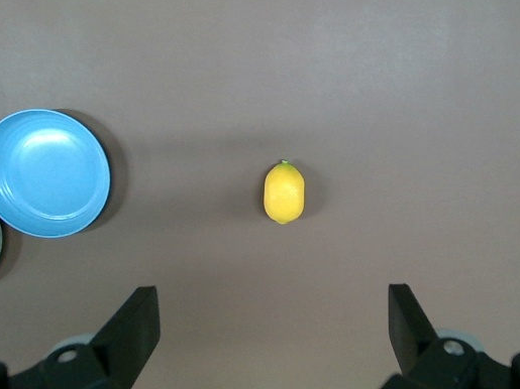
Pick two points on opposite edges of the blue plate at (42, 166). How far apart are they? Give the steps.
Physical size: about 19.4 cm
Opposite edges: (43, 110), (43, 236)
Size in the image = 236 - 110 = 126 px
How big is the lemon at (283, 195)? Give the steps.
Physical size: about 9.3 cm
Opposite edges: (282, 224), (285, 160)
Size in the image = sqrt((285 - 282)^2 + (224 - 160)^2) = 64 px
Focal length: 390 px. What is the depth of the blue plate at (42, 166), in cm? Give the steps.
Depth = focal length * physical size / size in the image = 390 * 19.4 / 126 = 60.0 cm
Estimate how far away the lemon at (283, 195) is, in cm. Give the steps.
Depth = focal length * physical size / size in the image = 390 * 9.3 / 64 = 56.7 cm
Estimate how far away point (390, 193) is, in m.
0.61
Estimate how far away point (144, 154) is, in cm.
60.2
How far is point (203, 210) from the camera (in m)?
0.61
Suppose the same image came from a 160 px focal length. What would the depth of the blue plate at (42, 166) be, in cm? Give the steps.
Depth = focal length * physical size / size in the image = 160 * 19.4 / 126 = 24.6 cm
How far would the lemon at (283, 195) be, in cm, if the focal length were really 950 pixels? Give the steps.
Depth = focal length * physical size / size in the image = 950 * 9.3 / 64 = 138.0 cm
